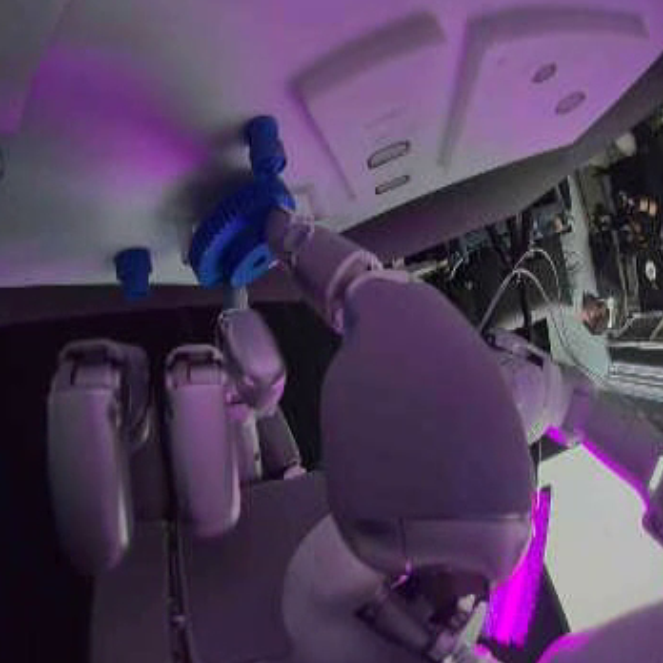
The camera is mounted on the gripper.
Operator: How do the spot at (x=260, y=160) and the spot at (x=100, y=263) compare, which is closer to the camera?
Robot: spot at (x=260, y=160)
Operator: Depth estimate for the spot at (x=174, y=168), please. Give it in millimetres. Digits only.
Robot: 81
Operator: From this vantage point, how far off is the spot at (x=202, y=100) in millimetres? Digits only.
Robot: 61
